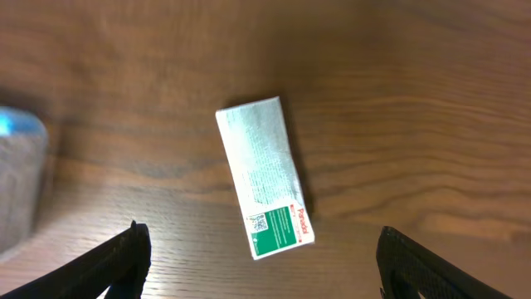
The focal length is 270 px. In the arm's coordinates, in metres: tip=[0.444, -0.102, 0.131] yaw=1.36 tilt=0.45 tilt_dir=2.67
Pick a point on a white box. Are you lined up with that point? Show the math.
White box: pixel (265, 176)
Where the gripper would land: (244, 194)
Error right in the image: about 0.015 m
Error up in the image: about 0.015 m
Image right, in the arm's axes = (cos(yaw), sin(yaw)) = (cos(1.36), sin(1.36)) = (0.209, 0.978)
Image up, in the arm's axes = (-sin(yaw), cos(yaw)) = (-0.978, 0.209)
Move = error right * image right + error up * image up = 0.015 * (0.209, 0.978) + 0.015 * (-0.978, 0.209) = (-0.012, 0.018) m
Goal = tip + move = (0.444, -0.102) + (-0.012, 0.018) = (0.432, -0.084) m
Distance to move = sqrt((-0.012)^2 + 0.018^2) = 0.022 m
Lined up (within 0.02 m)? 0.022 >= 0.02, so no
